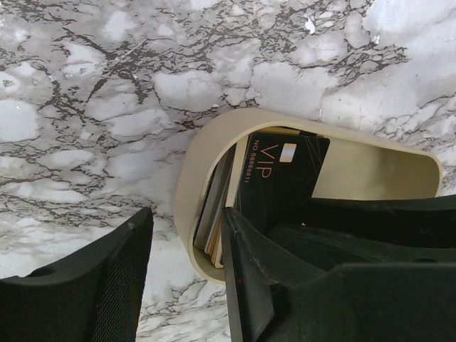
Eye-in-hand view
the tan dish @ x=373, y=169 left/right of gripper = right
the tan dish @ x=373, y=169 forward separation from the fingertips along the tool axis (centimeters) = 8.3
